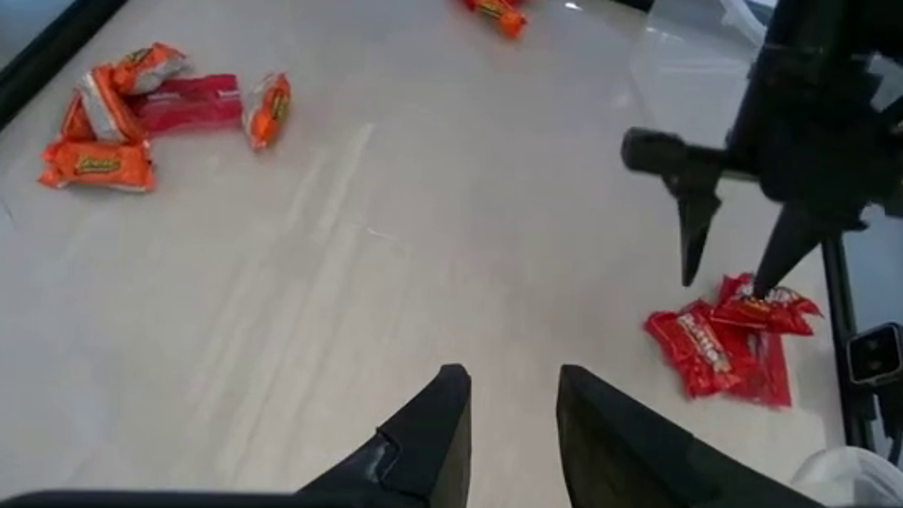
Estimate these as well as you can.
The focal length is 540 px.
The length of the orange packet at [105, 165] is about 75 mm.
